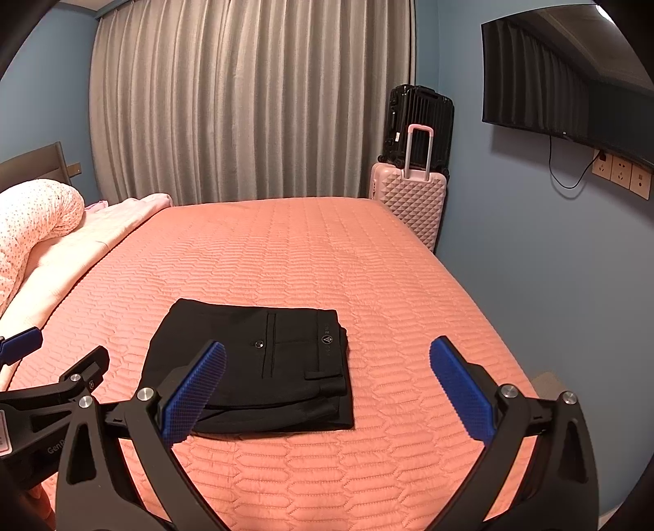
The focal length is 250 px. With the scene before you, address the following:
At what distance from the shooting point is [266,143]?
142.3cm

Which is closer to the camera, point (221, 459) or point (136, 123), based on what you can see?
point (221, 459)

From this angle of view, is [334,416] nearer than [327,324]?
Yes

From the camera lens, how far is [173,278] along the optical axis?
56.1 centimetres

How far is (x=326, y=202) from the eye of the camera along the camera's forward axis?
1.106 meters

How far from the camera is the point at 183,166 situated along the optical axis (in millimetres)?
1420

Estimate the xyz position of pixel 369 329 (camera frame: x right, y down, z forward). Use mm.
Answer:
(80, 117, 450)

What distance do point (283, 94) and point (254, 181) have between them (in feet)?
1.963

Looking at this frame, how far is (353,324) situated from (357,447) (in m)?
0.240

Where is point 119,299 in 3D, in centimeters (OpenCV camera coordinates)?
(-51.5, 8.4, 46.1)

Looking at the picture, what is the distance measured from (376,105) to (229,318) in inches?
59.72

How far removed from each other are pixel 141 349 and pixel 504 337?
1283 mm

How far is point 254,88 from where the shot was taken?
1182mm

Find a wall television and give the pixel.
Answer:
(572, 81)

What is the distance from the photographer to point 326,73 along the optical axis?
121.3 cm

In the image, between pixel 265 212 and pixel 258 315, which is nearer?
pixel 258 315

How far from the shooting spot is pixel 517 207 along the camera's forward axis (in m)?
0.799

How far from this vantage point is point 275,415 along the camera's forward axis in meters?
0.272
